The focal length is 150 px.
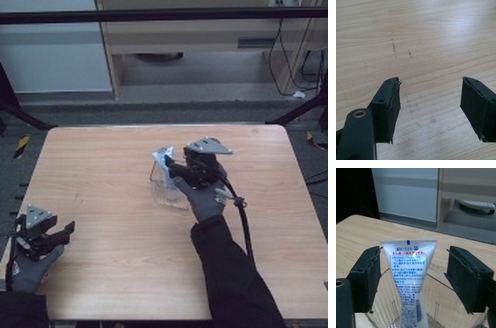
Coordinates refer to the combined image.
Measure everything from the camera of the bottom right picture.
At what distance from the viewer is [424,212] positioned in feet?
4.88

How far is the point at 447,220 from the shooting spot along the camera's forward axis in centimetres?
169.2

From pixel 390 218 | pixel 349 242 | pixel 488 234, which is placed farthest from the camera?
pixel 390 218

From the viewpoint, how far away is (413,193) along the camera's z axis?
139.2 centimetres

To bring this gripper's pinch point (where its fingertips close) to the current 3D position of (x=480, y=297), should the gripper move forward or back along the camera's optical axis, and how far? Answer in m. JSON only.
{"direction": "back", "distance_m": 0.040}

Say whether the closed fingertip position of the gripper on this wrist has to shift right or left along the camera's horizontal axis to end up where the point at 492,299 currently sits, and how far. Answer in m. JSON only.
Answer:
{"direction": "right", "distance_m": 0.037}

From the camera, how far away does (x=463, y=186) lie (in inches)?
47.36

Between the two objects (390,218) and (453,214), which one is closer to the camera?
(390,218)

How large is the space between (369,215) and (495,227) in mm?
1273

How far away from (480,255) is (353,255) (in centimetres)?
31.2

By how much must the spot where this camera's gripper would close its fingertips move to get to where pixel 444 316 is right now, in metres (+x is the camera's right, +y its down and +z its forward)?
(0.047, 0.104, 0.125)

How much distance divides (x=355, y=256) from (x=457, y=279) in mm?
328

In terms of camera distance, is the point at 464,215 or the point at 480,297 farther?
the point at 464,215

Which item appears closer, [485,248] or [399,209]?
[485,248]

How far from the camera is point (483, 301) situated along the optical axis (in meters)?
0.07

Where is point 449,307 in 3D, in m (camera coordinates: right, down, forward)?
(0.055, 0.098, 0.245)

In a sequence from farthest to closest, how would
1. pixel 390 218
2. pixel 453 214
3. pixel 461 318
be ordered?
pixel 453 214 > pixel 390 218 > pixel 461 318

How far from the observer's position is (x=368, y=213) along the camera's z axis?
1.39 metres

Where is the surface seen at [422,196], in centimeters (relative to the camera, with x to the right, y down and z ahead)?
(5.7, -49.1, 138.5)

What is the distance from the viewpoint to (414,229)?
1.472 feet

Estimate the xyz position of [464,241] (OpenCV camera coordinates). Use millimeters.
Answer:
(125, -17, 393)

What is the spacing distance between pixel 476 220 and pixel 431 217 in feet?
1.75

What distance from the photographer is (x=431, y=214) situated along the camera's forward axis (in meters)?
1.47

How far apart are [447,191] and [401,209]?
1.693 feet

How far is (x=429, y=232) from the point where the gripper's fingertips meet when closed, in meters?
0.33

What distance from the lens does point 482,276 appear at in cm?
7.0

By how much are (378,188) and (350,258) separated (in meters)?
1.32
